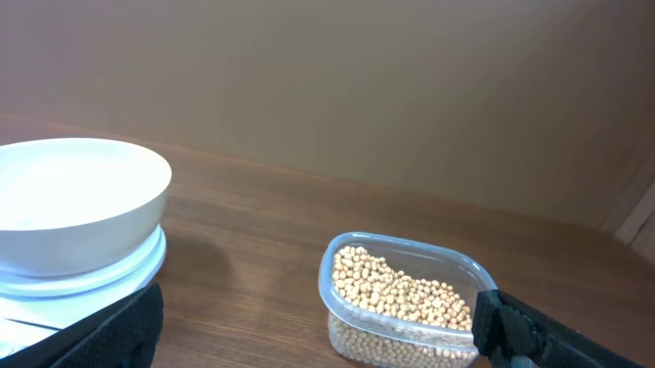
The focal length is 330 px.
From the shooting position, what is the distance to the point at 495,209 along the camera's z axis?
635 mm

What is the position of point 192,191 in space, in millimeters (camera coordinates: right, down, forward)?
(-197, 12, 497)

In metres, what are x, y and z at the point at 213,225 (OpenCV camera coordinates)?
(-0.143, 0.054, 0.430)

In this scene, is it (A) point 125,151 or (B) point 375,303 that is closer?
(B) point 375,303

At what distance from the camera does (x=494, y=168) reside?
23.93 inches

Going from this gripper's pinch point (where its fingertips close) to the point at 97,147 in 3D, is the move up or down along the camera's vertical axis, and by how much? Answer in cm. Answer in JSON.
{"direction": "up", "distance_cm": 7.4}

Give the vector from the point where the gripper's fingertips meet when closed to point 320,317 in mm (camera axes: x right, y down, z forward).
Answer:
(-3, 98, 234)

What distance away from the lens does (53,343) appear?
6.1 cm

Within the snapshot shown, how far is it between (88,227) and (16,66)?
579mm

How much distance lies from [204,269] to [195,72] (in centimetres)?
37.5

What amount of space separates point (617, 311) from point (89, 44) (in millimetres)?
894

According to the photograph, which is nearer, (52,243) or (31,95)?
(52,243)

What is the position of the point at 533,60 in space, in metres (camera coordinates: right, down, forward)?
(0.336, -0.197, 0.526)

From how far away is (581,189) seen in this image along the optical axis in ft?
2.00

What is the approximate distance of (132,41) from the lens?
56.4cm

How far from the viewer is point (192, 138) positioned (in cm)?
63.1

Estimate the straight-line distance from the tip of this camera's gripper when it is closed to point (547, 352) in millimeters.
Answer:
54

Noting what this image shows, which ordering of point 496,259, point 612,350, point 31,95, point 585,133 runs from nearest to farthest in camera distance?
point 612,350 < point 496,259 < point 585,133 < point 31,95

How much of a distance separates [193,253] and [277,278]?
0.10 metres

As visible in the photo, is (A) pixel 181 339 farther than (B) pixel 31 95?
No

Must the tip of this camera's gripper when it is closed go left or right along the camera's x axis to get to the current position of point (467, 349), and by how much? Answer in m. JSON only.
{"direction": "right", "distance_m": 0.105}

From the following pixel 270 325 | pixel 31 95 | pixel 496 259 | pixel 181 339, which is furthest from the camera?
pixel 31 95

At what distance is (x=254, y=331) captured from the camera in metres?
0.30

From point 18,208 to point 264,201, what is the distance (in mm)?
278

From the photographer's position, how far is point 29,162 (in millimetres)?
324

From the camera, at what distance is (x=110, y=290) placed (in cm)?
28.1

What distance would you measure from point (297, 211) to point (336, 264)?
214mm
